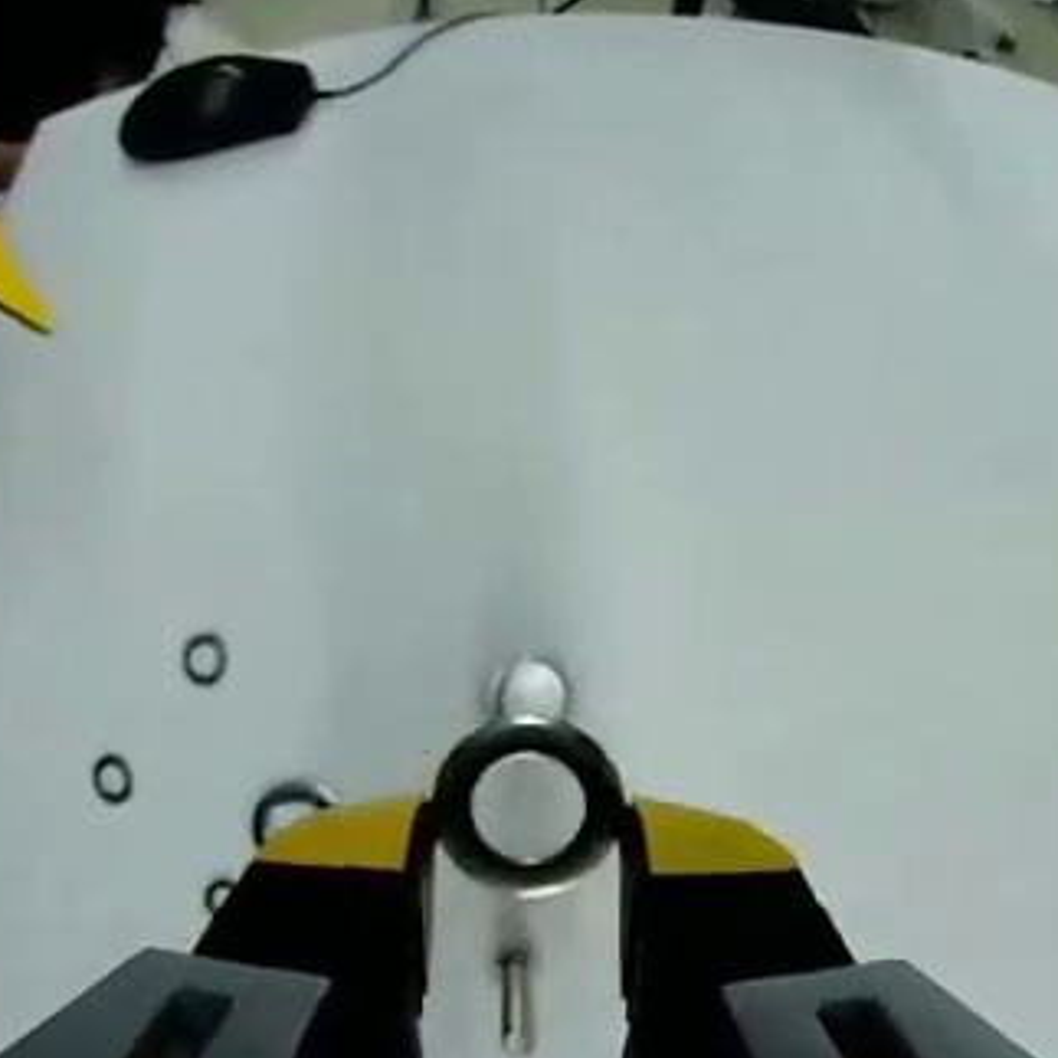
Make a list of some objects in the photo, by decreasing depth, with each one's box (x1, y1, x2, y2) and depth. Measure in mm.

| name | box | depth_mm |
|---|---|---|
| black computer mouse | [118, 56, 318, 164] | 280 |
| silver metal cylinder | [498, 950, 537, 1055] | 169 |

